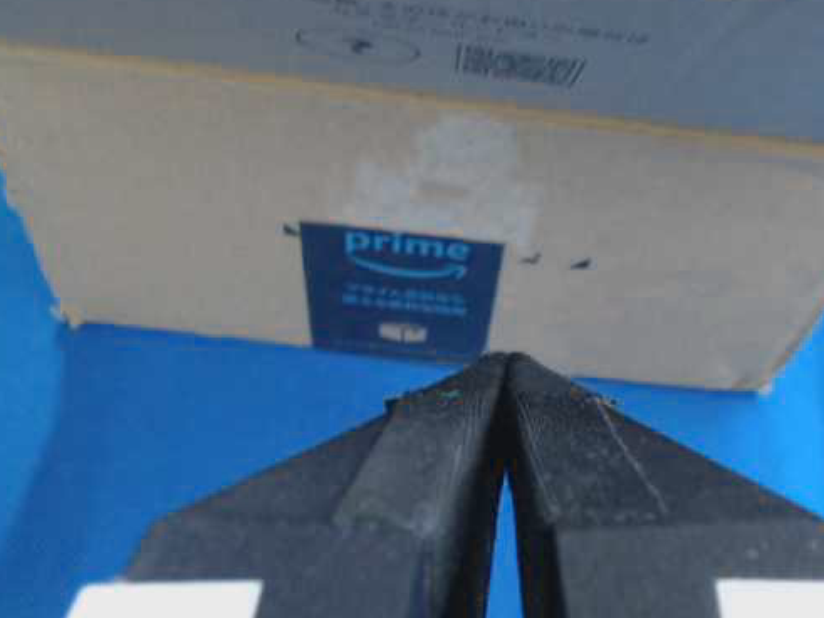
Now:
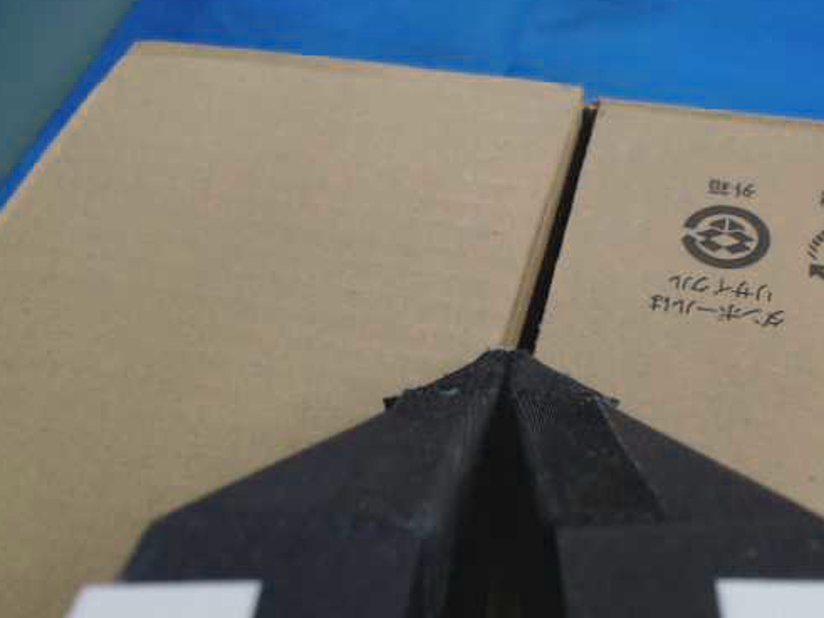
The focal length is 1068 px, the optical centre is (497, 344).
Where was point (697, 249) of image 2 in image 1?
out of view
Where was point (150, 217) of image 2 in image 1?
out of view
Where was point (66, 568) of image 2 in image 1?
out of view
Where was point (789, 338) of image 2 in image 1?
out of view
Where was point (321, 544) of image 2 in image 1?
on the gripper
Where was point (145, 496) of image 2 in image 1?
out of view
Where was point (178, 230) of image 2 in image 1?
out of view
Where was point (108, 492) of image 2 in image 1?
out of view
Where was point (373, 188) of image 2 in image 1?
out of view
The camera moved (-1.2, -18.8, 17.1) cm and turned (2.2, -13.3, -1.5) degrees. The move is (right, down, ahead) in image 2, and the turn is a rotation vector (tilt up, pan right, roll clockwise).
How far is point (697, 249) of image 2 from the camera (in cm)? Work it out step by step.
Match in image 1: out of view, so can't triangulate
Depth ≈ 17.7 cm
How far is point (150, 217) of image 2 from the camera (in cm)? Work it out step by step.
Match in image 1: out of view, so can't triangulate
Depth ≈ 17.9 cm
